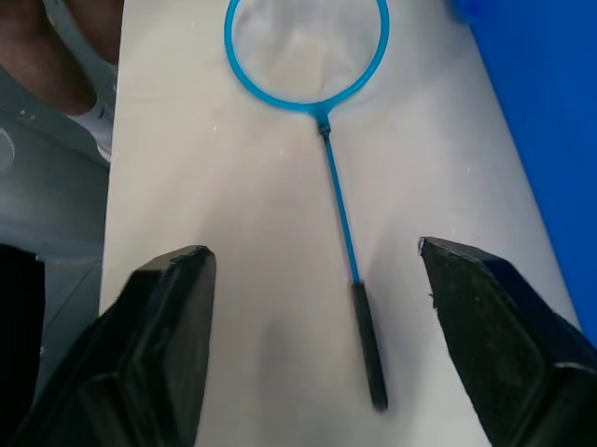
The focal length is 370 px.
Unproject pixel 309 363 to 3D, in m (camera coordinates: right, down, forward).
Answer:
(0.004, 0.050, 0.128)

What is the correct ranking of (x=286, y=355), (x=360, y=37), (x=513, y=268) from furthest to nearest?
1. (x=360, y=37)
2. (x=286, y=355)
3. (x=513, y=268)

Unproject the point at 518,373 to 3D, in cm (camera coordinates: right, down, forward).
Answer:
(3.7, 2.6, 6.0)

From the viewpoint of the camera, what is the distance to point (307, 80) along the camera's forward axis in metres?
0.176

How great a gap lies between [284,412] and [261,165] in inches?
3.82

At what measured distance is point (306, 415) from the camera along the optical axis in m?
0.122

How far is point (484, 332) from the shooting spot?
0.069 metres

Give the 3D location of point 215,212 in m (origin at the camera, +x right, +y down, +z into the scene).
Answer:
(-0.035, -0.003, 0.153)

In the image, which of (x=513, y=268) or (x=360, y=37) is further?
(x=360, y=37)

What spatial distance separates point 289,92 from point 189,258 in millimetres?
117

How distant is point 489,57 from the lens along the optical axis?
15.9 cm

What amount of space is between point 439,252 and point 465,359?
2.5 cm

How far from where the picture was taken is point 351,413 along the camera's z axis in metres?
0.123

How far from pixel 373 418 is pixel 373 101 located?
0.428 ft

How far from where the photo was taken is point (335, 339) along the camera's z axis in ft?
0.430

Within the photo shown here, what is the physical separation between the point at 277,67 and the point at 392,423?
0.527 feet

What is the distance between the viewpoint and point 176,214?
0.155 m

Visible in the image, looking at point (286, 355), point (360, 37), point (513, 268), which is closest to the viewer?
point (513, 268)

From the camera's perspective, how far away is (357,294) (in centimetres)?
13.4

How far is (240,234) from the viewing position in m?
0.148

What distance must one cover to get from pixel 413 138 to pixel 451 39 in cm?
6.2
